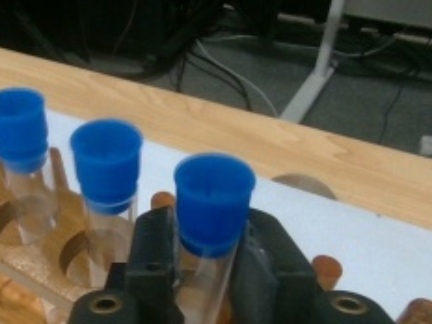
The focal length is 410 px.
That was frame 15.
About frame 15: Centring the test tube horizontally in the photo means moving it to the right.
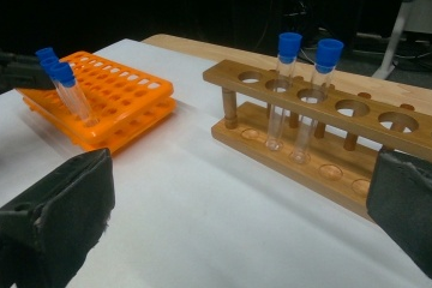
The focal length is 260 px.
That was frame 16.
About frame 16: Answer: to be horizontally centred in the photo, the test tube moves left.
